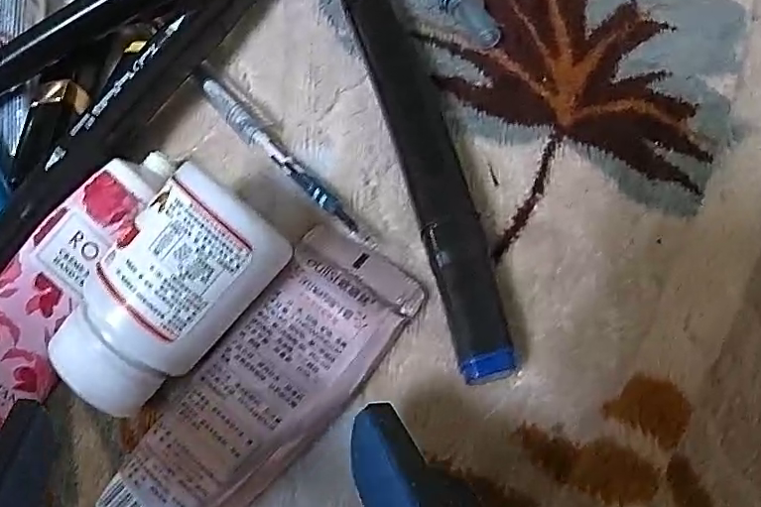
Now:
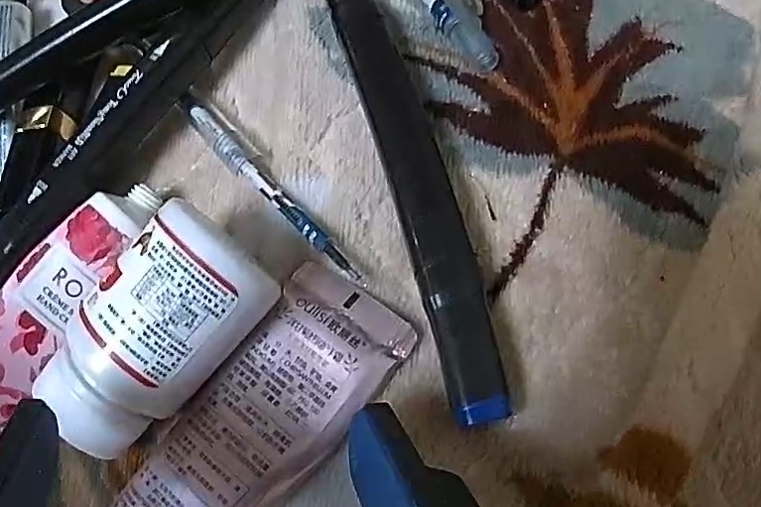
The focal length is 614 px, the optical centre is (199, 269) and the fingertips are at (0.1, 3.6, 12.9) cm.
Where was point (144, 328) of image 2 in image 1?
[161, 283]
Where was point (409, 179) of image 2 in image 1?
[416, 146]
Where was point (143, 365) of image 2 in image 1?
[160, 319]
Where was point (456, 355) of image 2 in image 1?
[462, 310]
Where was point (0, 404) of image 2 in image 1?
[14, 366]
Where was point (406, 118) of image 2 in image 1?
[413, 90]
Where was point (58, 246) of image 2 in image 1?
[74, 211]
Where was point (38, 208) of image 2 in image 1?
[54, 175]
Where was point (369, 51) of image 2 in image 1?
[377, 28]
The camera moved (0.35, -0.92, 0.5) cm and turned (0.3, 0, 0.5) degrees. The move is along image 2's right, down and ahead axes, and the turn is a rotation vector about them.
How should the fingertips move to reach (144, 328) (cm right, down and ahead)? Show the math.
Match in image 1: (161, 283)
Lens distortion: small
Corrected for the turn = (161, 283) rotated by (-0.3, 0, -0.5) degrees = (161, 287)
Shift in y = 287 - 328 = -41 px
Pixels from centre = 287 - 269 = 18 px
Depth = (focal length * move down - pixels from centre * move ahead) / shift = (614 * (-0.92) - 18 * 0.5) / (-41) = (-564.88 - 9) / (-41) = -573.88 / (-41) = 14.0 cm
Right of the camera = (x - centre x) * depth / focal length = (144 - 199) * 14.0 / 614 = -1.3 cm
Down from the camera = (y - centre y) * depth / focal length = (328 - 269) * 14.0 / 614 = 1.3 cm
From the fingertips = (right, down, depth) - fingertips = (-1.3, 1.3, 14.0) - (0.1, 3.6, 12.9) = (-1.4, -2.3, 1.1) cm
Is that point where the fingertips would close? no
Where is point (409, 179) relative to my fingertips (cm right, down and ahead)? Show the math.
Match in image 1: (416, 146)
Lens distortion: too large to triangulate
Estimated depth ~ 13.8 cm
Right of the camera ~ 5.0 cm
Down from the camera ~ -2.1 cm
From the fingertips = (right, down, depth) - fingertips = (5.0, -2.1, 13.8) - (0.1, 3.6, 12.9) = (4.9, -5.7, 0.9) cm
Is that point where the fingertips would close? no
